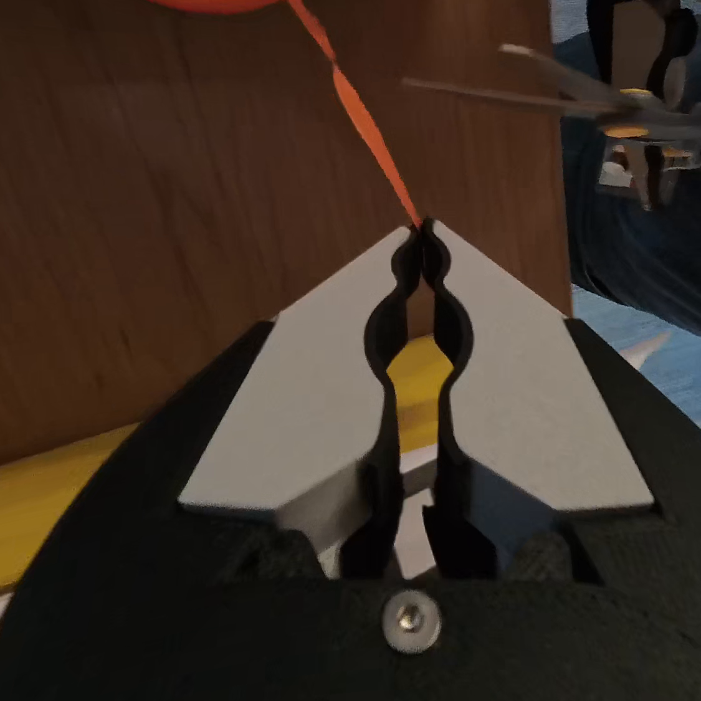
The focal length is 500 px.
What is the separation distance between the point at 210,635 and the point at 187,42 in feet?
0.673

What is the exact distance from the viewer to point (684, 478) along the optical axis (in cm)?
6.5

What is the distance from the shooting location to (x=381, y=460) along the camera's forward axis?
2.97 inches

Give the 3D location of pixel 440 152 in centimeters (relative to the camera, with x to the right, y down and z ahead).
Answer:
(4.3, -9.0, 21.1)

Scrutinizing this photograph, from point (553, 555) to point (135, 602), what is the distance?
47 millimetres

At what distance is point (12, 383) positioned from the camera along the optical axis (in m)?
0.240

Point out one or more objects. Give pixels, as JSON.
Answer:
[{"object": "strip", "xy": [347, 95]}]

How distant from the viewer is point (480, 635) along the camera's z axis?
53 mm

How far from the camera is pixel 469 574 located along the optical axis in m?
0.209

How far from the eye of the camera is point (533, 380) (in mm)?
81

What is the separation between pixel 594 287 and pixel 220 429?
57.5cm

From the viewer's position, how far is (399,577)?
0.212 meters

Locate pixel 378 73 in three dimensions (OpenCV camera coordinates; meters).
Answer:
(0.014, -0.119, 0.197)

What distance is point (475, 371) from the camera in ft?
0.275
